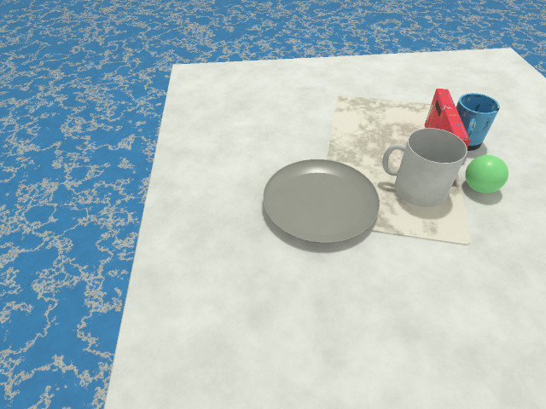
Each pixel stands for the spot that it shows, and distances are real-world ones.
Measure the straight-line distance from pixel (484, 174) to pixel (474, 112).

13.4 centimetres

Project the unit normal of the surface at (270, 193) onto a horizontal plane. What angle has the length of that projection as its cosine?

64 deg

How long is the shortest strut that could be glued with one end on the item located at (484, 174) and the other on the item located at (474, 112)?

4.3 centimetres

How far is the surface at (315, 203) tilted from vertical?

90 deg

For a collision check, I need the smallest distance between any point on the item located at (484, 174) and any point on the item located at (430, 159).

2.9 centimetres

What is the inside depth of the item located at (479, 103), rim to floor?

8.2 centimetres

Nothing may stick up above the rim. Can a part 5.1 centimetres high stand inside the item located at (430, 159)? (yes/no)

yes

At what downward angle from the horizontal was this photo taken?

47 deg

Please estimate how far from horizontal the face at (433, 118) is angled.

90 deg

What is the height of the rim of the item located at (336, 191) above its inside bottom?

1.2 centimetres

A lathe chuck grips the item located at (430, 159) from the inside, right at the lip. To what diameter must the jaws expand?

9.0 centimetres

